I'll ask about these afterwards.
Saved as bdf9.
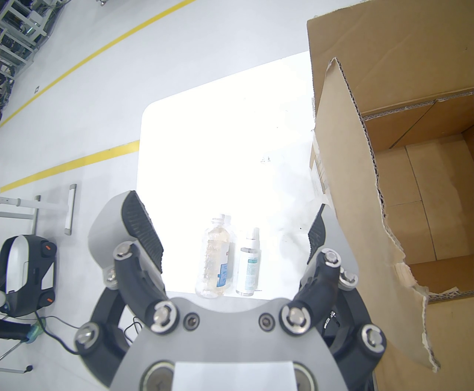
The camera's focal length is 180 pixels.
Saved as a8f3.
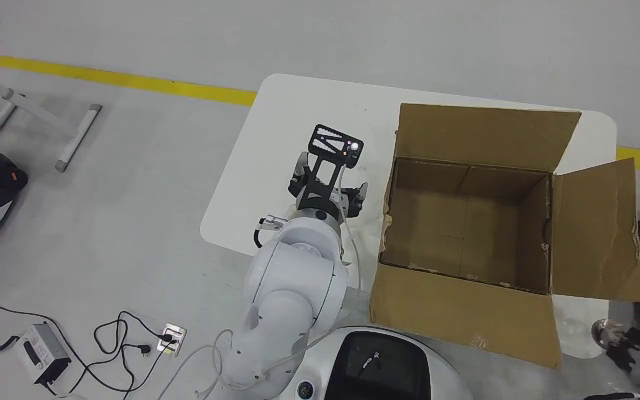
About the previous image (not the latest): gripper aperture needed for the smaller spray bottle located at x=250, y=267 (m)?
about 0.044 metres
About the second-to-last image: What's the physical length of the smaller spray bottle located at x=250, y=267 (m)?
about 0.139 metres
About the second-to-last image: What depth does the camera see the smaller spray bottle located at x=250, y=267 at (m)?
about 0.368 metres
